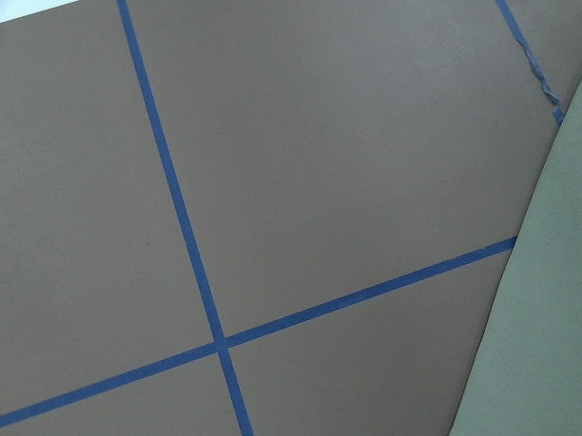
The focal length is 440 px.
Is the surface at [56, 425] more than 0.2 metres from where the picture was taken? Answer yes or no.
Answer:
yes
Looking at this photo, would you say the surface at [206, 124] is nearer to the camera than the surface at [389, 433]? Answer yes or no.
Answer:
no
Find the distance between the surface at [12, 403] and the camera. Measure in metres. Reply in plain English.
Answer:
It's roughly 0.388 metres from the lens.
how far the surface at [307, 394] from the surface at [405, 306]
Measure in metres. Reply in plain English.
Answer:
About 0.121 metres apart.
